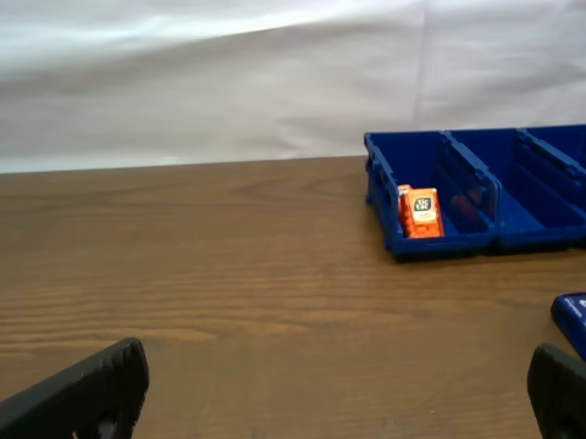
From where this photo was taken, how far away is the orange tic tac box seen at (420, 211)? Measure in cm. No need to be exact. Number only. 40
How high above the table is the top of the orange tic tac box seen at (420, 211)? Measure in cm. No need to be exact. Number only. 5
